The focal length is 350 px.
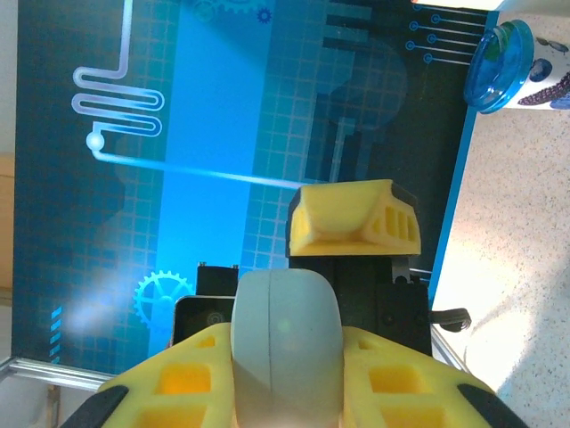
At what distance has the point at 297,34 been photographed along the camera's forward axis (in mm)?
701

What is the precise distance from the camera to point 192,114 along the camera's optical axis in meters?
0.734

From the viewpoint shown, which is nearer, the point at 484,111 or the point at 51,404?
the point at 484,111

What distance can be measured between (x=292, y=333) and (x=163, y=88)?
76.6 centimetres

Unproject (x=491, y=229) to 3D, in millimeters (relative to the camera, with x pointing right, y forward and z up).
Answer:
(312, 527, -18)

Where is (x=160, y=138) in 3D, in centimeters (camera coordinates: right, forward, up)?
(-26.9, 74.5, 16.9)

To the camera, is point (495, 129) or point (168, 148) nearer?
point (495, 129)

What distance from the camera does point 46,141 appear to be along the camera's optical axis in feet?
2.495

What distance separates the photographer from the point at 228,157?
742 mm

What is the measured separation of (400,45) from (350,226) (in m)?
0.702

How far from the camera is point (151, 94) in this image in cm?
73.2

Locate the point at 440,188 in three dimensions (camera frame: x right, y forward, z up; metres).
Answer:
(0.322, 0.726, 0.061)

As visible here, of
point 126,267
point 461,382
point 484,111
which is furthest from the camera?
point 126,267

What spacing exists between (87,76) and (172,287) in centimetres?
49.1

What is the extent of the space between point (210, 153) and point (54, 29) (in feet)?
1.361

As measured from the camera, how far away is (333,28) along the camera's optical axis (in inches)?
27.35

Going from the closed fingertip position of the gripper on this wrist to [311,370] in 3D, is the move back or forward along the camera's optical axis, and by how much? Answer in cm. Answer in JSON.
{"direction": "back", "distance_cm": 2.3}

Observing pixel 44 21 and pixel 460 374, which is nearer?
pixel 460 374

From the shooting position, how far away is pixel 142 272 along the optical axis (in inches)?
31.23

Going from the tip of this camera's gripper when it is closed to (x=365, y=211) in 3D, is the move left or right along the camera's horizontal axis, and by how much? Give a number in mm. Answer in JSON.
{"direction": "right", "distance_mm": 26}

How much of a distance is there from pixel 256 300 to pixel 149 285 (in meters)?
0.793

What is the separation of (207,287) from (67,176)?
74.4 centimetres

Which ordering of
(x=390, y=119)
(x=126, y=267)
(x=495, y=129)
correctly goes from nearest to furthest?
(x=495, y=129) < (x=390, y=119) < (x=126, y=267)

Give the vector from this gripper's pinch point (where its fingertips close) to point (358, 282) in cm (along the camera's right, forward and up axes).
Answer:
(3.4, 8.0, 0.3)

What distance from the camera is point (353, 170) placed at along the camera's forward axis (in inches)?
28.72

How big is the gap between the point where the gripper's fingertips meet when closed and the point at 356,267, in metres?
0.088

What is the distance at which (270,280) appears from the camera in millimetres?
85
